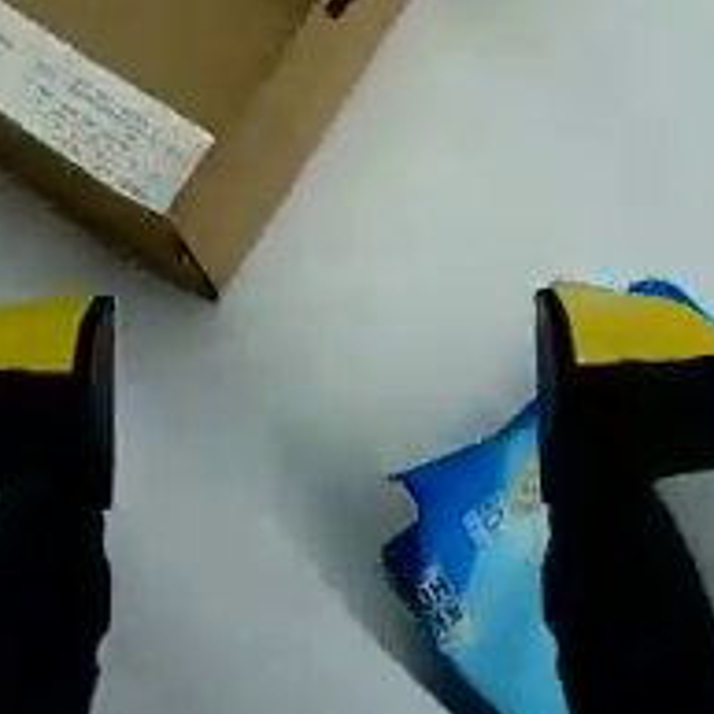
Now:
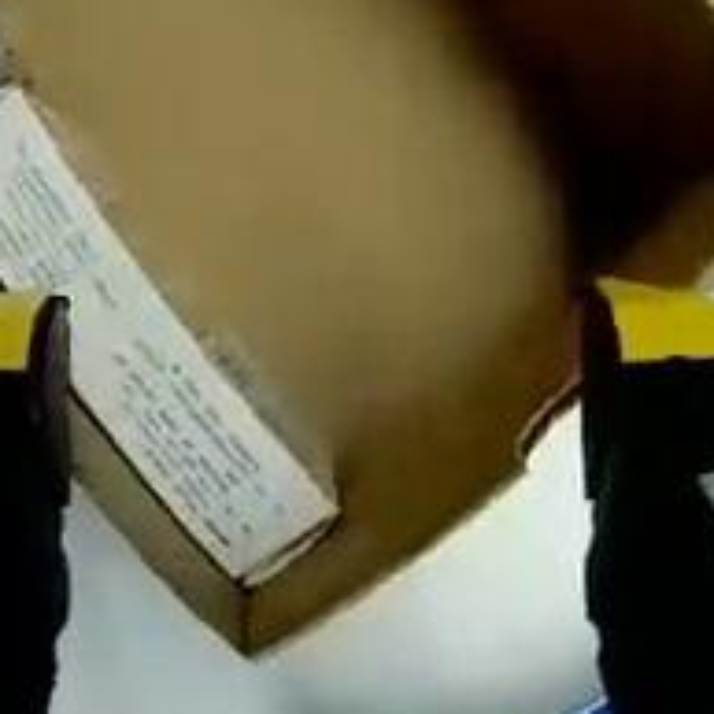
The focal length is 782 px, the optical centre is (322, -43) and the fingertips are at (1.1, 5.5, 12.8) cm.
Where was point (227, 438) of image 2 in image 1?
[120, 110]
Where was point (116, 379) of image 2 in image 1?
[30, 97]
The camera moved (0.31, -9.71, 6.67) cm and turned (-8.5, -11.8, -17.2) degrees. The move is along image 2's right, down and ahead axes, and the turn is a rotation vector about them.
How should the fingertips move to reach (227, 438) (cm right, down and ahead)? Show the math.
Match in image 1: (120, 110)
Lens distortion: too large to triangulate
Depth by eye ≈ 13.4 cm
Right of the camera ≈ -1.9 cm
Down from the camera ≈ 9.6 cm
Offset = (right, down, depth) - fingertips = (-1.9, 9.6, 13.4) - (1.1, 5.5, 12.8) = (-3.0, 4.1, 0.6) cm
Between the fingers? no
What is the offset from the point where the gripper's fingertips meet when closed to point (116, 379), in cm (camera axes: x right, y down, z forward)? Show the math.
Match in image 1: (30, 97)
Lens distortion: too large to triangulate
Depth by eye ≈ 13.8 cm
Right of the camera ≈ -4.2 cm
Down from the camera ≈ 8.6 cm
Offset = (right, down, depth) - fingertips = (-4.2, 8.6, 13.8) - (1.1, 5.5, 12.8) = (-5.3, 3.1, 1.0) cm
Between the fingers? no
